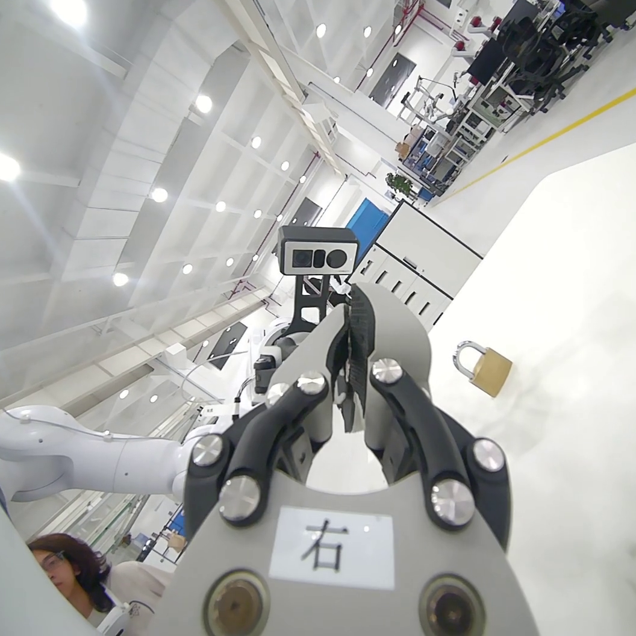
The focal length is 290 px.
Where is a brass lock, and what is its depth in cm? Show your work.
Location: (483, 370)
Edge pixels: (470, 381), (491, 348)
Apparent span = √((491 − 470)² + (381 − 348)²) = 39 px
Real span ≈ 4.3 cm
Distance = focal length × real span / apparent span = 290 × 4.3 / 39 = 32.0 cm
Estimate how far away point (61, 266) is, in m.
3.067
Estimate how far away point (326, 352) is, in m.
0.099
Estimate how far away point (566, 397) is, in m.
0.224
